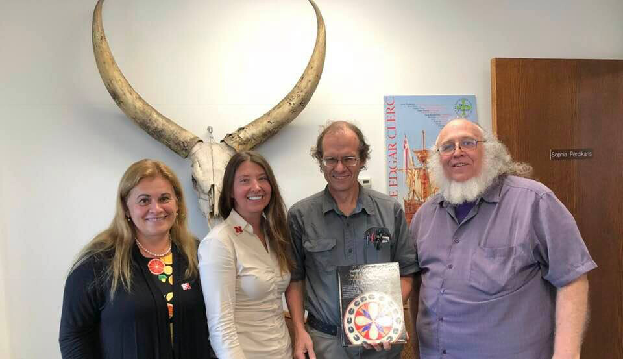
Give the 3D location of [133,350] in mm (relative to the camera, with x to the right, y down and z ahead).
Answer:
(-595, 570, 1372)

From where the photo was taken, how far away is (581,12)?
296cm

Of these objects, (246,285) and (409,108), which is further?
(409,108)

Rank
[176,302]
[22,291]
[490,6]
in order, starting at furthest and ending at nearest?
1. [490,6]
2. [22,291]
3. [176,302]

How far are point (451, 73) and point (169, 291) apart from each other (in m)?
2.31

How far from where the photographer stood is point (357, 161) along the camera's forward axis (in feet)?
5.60

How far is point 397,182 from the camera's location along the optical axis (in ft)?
9.02

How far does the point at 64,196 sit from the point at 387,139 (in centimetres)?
202

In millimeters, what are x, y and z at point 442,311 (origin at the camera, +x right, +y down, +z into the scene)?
(502, 506, 1569)

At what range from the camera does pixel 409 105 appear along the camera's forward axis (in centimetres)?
276

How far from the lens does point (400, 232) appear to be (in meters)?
1.75

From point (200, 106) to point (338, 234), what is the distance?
1.32 meters

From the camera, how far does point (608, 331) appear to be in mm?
2912

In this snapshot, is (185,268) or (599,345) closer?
(185,268)

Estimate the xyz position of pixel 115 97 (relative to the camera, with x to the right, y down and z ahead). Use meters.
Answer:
(-1.06, -0.44, 2.21)

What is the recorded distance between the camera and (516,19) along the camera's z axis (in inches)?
114

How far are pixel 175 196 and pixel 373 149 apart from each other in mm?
1499

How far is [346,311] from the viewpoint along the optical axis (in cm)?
153

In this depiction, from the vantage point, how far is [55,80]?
2.39m

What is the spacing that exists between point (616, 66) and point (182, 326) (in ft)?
10.6

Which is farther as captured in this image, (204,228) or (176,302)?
(204,228)

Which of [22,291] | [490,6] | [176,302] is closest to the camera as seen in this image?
[176,302]

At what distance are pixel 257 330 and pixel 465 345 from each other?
77 centimetres
